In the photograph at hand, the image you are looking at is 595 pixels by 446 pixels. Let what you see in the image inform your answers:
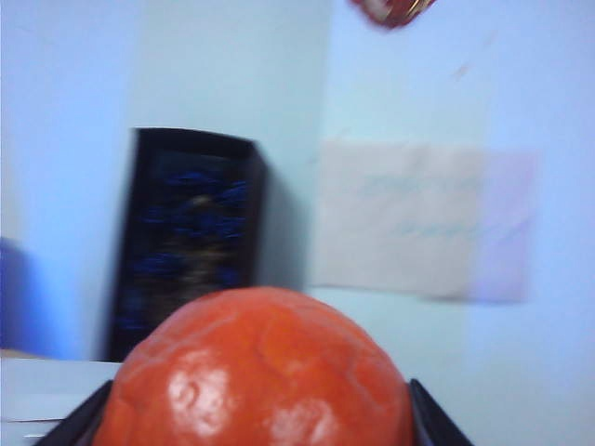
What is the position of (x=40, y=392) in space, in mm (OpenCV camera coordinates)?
(-269, 175, 434)

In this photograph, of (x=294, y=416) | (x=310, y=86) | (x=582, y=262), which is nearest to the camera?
(x=294, y=416)

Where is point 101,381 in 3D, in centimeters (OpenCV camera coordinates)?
(-22.6, 18.0, 47.7)

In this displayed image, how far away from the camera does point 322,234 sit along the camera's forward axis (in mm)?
599

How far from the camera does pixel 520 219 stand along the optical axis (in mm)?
569

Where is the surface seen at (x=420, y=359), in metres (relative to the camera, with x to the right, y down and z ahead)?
(0.162, 0.189, 0.584)

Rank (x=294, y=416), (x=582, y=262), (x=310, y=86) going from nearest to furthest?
(x=294, y=416)
(x=582, y=262)
(x=310, y=86)

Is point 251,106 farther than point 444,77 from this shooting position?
Yes

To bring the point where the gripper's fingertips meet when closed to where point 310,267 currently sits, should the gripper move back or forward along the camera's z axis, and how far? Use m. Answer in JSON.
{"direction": "forward", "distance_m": 0.506}

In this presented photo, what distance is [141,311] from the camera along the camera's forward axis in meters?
0.692

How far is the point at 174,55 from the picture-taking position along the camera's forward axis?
0.809 meters

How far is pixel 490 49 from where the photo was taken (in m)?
0.576

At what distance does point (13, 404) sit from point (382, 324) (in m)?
0.431

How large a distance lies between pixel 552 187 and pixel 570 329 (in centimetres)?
19.0

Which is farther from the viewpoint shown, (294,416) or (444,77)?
(444,77)

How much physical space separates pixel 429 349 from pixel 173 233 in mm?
449

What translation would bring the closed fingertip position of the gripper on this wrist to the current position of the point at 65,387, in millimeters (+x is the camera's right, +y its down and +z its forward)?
(-244, 140, 356)

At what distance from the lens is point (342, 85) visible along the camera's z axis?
23.48 inches

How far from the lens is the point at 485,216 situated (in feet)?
1.881

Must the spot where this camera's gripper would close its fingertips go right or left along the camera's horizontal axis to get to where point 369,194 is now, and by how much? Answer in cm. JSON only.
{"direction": "right", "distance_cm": 10.2}

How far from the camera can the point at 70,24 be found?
2.709 feet

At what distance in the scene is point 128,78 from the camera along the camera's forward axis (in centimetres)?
81.8

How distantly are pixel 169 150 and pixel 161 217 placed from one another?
0.120 m

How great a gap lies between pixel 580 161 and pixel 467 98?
17.0 cm

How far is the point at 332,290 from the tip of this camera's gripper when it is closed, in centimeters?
50.8

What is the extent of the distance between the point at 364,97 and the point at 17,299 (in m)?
0.773

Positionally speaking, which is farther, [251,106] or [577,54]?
[251,106]
